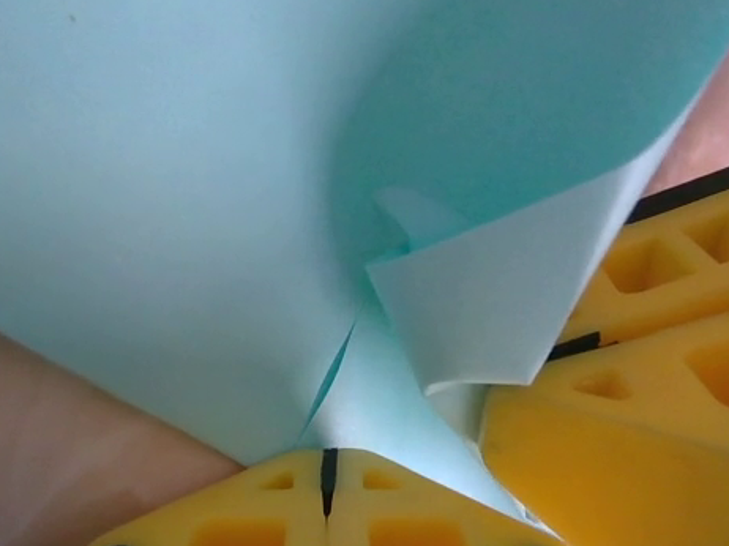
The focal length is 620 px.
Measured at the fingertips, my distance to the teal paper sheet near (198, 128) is 6 cm.
